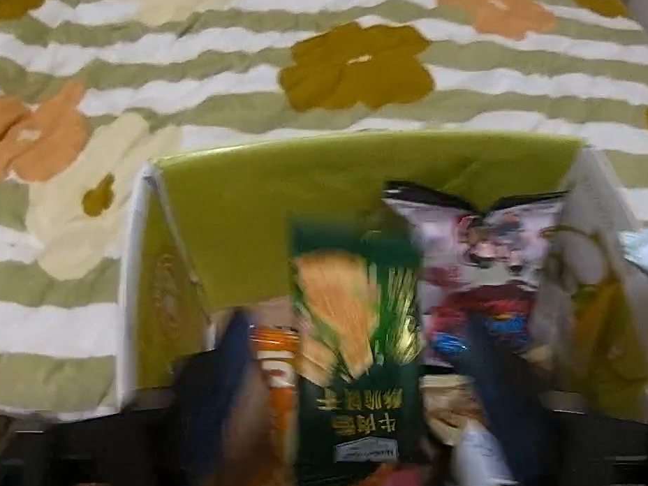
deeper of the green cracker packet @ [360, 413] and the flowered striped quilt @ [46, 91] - The flowered striped quilt
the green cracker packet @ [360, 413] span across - 3.4 centimetres
